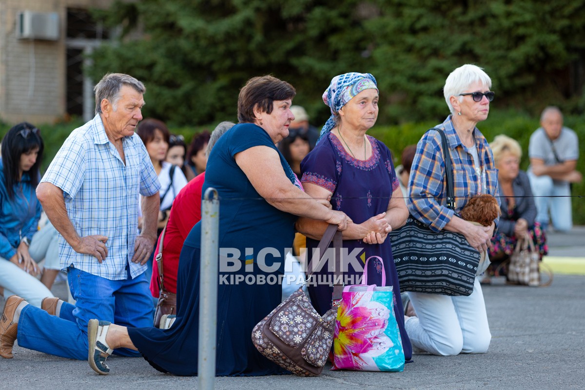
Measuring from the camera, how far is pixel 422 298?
460 inches

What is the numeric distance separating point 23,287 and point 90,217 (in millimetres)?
1561

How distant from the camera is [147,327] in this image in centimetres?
999

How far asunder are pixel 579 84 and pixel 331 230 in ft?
107

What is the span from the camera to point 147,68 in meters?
48.7

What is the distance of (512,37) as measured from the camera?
39187mm

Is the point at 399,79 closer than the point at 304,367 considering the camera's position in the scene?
No

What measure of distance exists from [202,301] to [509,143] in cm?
1184

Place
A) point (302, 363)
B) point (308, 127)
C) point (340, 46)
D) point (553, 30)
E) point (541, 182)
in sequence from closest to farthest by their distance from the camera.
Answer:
1. point (302, 363)
2. point (308, 127)
3. point (541, 182)
4. point (553, 30)
5. point (340, 46)

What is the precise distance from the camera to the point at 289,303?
954 cm

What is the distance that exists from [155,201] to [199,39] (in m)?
34.1

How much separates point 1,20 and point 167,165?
38511mm

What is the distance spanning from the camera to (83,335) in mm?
10953

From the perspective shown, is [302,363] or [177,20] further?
[177,20]

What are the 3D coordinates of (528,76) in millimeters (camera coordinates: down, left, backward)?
(-2892, -5754, -40125)

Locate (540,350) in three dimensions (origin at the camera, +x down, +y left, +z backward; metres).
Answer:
(1.11, -1.77, -11.77)

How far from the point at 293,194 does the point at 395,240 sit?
2.06 m

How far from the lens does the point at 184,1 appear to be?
156ft

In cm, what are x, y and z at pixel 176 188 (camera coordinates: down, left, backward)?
(-6, 112, -1591)

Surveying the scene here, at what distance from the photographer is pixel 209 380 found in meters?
7.29

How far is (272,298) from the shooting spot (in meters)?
10.1

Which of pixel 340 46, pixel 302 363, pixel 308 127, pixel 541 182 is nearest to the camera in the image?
pixel 302 363

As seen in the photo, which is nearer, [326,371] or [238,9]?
[326,371]
